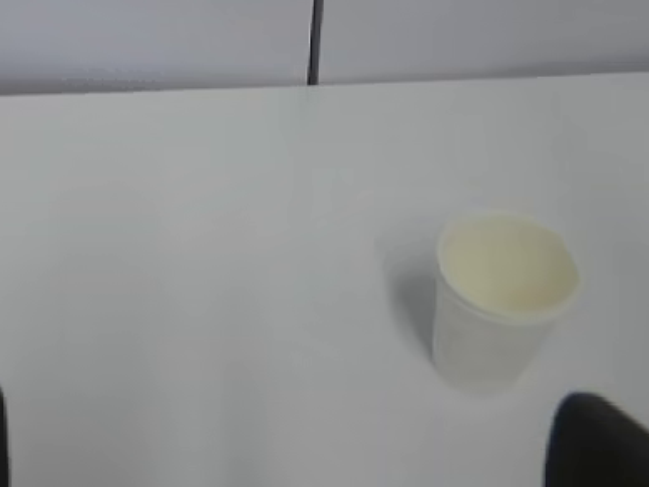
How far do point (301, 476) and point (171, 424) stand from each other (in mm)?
76

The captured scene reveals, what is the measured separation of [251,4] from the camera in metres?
0.62

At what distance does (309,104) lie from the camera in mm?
651

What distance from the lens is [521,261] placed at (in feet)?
1.53

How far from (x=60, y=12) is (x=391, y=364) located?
0.36 m

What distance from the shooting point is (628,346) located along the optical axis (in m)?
0.50

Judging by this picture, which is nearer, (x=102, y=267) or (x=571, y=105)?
(x=102, y=267)

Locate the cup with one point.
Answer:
[503, 297]

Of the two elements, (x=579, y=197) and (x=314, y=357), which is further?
(x=579, y=197)

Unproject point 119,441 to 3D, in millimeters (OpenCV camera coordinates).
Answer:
(-109, 105, 436)

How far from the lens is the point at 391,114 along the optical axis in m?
0.65

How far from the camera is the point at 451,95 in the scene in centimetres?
66.8

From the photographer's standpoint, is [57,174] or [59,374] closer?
[59,374]

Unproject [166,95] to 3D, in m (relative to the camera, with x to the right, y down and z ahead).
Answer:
(-0.127, -0.118, 0.647)

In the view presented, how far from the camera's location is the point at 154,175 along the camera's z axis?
1.903 ft

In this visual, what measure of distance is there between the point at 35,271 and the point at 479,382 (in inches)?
10.98

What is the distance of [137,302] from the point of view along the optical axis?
0.50m

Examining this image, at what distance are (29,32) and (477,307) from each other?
0.41 meters
